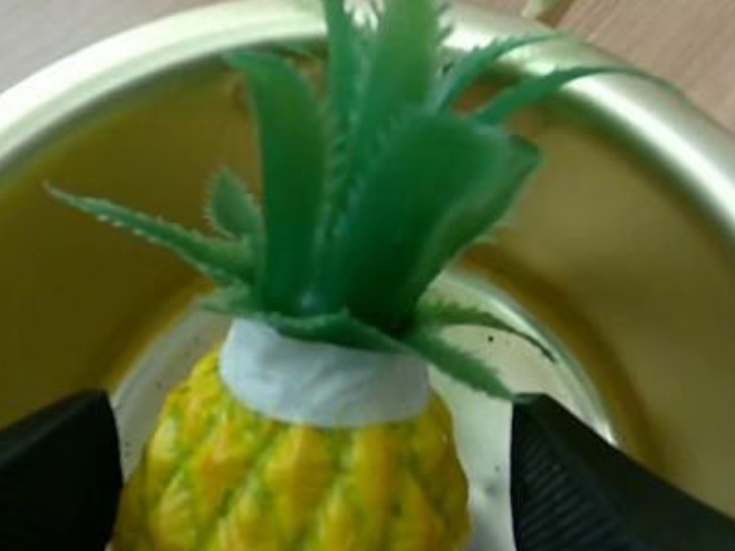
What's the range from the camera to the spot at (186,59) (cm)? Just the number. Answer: 12.4
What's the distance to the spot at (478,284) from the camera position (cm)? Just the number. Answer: 17.2
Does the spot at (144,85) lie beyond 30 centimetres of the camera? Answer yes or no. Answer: No.
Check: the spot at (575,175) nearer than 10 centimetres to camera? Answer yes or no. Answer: No.
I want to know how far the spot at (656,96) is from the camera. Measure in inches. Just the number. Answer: 4.3
